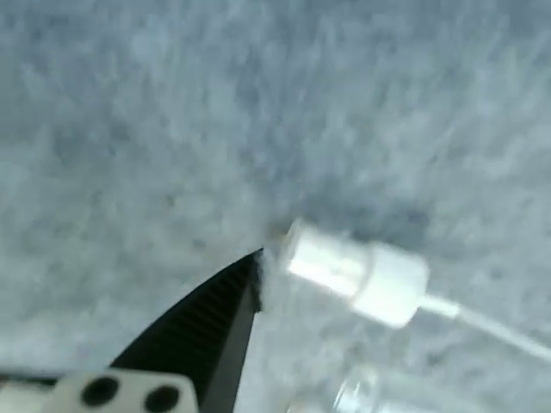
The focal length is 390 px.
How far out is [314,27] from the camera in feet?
0.315

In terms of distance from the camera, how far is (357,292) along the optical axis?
4.66 inches

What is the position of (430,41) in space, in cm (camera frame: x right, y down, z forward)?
(3.8, -4.0, 9.5)

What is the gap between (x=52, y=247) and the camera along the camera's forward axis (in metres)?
0.142

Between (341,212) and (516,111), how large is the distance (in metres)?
0.054

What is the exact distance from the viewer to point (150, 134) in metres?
0.115

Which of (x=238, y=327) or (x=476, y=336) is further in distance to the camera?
(x=476, y=336)

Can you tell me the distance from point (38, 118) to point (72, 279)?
0.208 feet

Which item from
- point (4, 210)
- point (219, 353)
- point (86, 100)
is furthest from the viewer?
point (4, 210)

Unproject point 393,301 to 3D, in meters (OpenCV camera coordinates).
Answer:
(0.035, 0.028, 0.116)

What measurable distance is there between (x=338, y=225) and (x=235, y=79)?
0.179 ft

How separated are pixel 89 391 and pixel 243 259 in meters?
0.066

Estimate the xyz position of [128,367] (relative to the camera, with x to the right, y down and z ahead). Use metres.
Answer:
(-0.031, 0.034, 0.082)

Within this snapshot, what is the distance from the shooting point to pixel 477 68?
9.7 cm

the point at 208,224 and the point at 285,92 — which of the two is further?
the point at 208,224

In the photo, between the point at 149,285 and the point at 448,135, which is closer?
the point at 448,135

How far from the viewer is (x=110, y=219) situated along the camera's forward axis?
0.133 m

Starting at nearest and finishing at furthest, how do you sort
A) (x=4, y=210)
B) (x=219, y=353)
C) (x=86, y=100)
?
1. (x=219, y=353)
2. (x=86, y=100)
3. (x=4, y=210)

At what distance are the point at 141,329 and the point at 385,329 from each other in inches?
3.81

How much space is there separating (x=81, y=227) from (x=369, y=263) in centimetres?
9.8

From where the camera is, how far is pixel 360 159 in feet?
0.367

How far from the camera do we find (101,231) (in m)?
0.136

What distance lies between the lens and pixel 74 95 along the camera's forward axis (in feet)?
0.365
